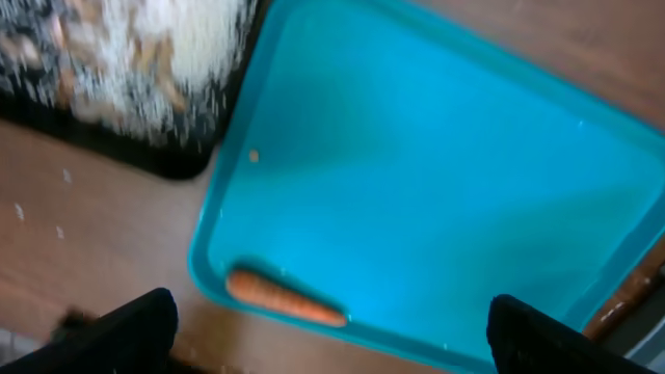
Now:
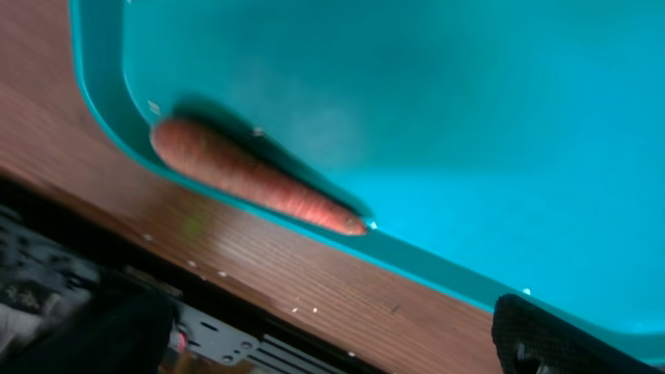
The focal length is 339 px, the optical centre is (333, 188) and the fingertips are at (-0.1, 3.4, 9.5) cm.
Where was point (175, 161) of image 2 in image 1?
[242, 294]
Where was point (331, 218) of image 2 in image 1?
[327, 317]
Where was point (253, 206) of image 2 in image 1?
[281, 317]
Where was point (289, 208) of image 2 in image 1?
[303, 313]
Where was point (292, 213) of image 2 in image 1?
[305, 317]
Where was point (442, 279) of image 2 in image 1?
[396, 346]
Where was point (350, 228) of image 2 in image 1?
[338, 321]
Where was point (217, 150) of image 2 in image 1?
[264, 284]
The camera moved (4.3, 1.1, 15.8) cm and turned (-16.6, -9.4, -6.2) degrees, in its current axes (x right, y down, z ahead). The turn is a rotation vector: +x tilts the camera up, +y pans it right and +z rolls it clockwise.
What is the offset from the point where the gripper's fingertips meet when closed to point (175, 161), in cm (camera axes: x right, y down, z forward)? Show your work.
Same point in image 1: (242, 294)
Lens distortion: small
With the camera's turn undone = (242, 294) rotated by (16.6, 9.4, 6.2) degrees = (297, 184)
Disparity in x = 297 - 175 = 122 px
Pixels from centre = 297 - 333 = -36 px
Depth = (focal length * move right - pixels from centre * move ahead) / disparity = (339 * 4.3 - (-36) * 15.8) / 122 = (1457.7 - (-568.8)) / 122 = 2026.5 / 122 = 16.6 cm
Right of the camera = (x - centre x) * depth / focal length = (175 - 333) * 16.6 / 339 = -7.7 cm
Down from the camera = (y - centre y) * depth / focal length = (161 - 188) * 16.6 / 339 = -1.3 cm
From the fingertips = (right, down, depth) - fingertips = (-7.7, -1.3, 16.6) - (-0.1, 3.4, 9.5) = (-7.6, -4.7, 7.1) cm
Between the fingers? no
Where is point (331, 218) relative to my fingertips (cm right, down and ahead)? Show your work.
Same point in image 1: (327, 317)
Lens distortion: small
With the camera's turn undone = (327, 317) rotated by (16.6, 9.4, 6.2) degrees = (374, 215)
Disparity in x = 374 - 331 = 43 px
Pixels from centre = 374 - 333 = 41 px
Depth = (focal length * move right - pixels from centre * move ahead) / disparity = (339 * 4.3 - 41 * 15.8) / 43 = (1457.7 - 647.8) / 43 = 809.9 / 43 = 18.8 cm
Right of the camera = (x - centre x) * depth / focal length = (331 - 333) * 18.8 / 339 = -0.1 cm
Down from the camera = (y - centre y) * depth / focal length = (218 - 188) * 18.8 / 339 = 1.7 cm
From the fingertips = (right, down, depth) - fingertips = (-0.1, 1.7, 18.8) - (-0.1, 3.4, 9.5) = (0.0, -1.7, 9.3) cm
Between the fingers? no
